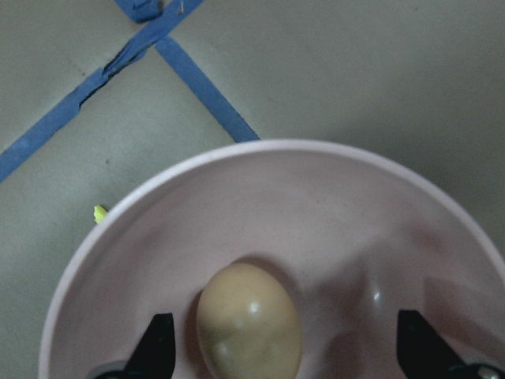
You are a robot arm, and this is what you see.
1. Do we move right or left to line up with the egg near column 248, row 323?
left
